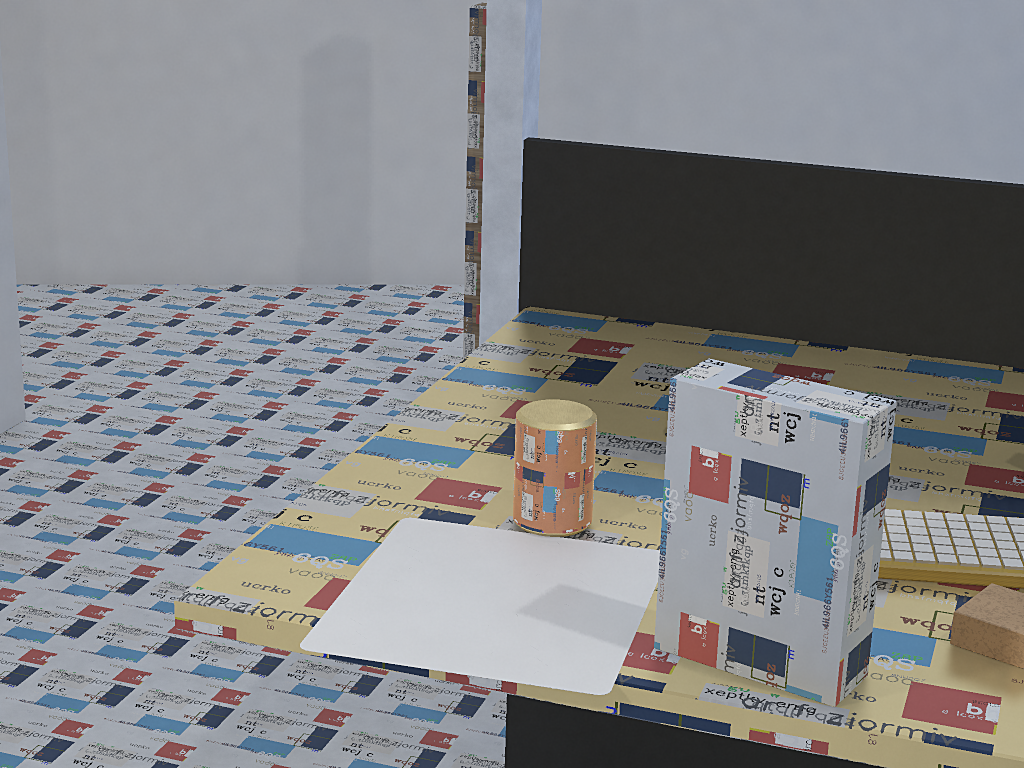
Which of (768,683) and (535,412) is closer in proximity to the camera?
(768,683)

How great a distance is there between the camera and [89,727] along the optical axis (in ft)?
8.982

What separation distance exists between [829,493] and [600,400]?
697mm

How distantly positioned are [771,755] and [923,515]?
0.832 m

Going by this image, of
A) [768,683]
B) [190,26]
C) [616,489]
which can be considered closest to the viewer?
[768,683]

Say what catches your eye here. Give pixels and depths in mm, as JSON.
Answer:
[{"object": "can", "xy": [554, 467], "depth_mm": 1591}]

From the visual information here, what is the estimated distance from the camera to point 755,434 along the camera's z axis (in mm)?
1313

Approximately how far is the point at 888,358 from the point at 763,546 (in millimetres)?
865

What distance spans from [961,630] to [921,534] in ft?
0.613

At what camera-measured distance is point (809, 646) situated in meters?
1.334

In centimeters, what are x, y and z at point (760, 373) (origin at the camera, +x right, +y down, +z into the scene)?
(19.1, -0.8, 135.8)

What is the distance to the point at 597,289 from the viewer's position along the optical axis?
2269mm

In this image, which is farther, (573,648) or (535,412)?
(535,412)

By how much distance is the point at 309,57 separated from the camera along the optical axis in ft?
15.982

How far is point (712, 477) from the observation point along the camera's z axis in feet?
4.410

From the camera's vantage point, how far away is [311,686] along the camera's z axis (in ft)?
9.442

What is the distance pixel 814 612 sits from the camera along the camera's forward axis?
4.344 feet

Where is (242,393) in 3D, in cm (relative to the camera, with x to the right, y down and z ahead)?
(-64.0, 2.3, 419.7)
